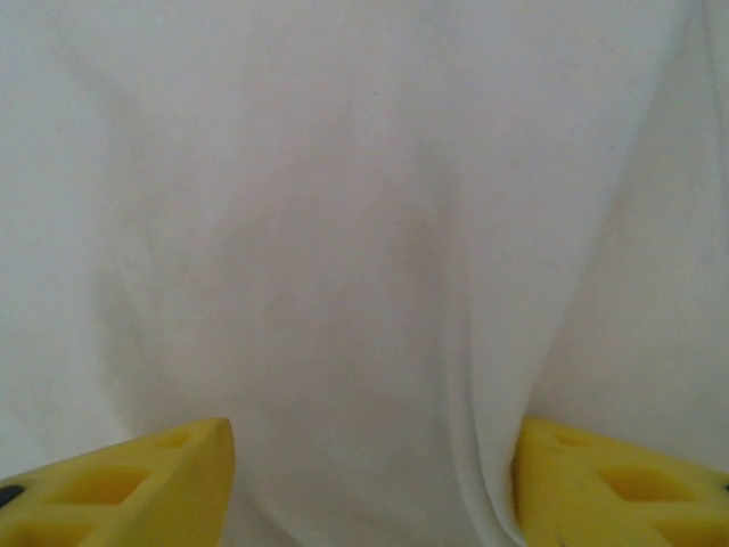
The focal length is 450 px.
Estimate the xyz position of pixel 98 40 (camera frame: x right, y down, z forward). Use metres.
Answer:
(-0.065, -0.055, 0.106)

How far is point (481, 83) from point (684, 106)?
0.04m

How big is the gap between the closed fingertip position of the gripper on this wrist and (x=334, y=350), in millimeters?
21

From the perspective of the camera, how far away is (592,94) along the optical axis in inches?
3.71

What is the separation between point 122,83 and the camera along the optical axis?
106 millimetres

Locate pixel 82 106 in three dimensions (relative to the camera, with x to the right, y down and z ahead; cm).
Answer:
(-7.0, -4.0, 10.8)

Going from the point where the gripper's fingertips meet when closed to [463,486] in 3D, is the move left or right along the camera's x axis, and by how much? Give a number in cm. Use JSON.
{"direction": "right", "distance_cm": 2.1}

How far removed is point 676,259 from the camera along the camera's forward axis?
9.4 cm

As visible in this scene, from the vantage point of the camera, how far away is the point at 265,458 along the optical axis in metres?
0.11

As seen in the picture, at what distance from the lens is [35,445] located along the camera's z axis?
0.11m

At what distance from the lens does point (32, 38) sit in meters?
0.11

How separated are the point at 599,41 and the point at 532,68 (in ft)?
0.05

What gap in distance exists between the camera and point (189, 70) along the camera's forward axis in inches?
4.09

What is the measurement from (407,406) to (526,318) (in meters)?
0.03

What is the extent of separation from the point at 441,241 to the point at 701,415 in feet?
0.22

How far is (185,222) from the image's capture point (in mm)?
106

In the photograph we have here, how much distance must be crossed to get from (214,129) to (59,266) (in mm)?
52

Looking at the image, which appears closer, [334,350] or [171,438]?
[171,438]

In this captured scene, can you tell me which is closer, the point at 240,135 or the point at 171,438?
the point at 171,438

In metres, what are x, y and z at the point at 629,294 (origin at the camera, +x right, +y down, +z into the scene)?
(0.056, 0.005, 0.095)

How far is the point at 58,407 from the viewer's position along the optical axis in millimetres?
112

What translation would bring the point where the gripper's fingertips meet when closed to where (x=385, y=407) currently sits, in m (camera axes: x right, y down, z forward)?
(0.003, -0.004, 0.007)

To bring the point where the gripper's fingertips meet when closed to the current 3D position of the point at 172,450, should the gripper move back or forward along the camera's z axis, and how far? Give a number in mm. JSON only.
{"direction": "back", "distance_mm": 19}

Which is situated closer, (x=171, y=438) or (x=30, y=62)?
(x=171, y=438)

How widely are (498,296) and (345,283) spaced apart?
3.4 cm
